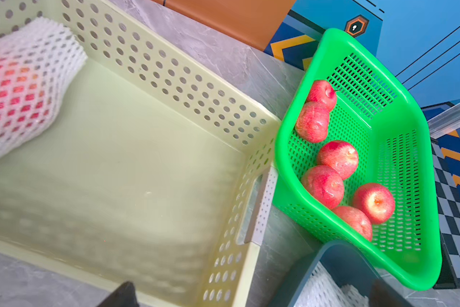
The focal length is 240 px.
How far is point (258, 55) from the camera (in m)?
0.47
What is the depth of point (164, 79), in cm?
29.1
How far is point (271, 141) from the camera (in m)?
0.30
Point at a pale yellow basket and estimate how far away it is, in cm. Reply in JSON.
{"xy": [119, 200], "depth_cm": 24.9}
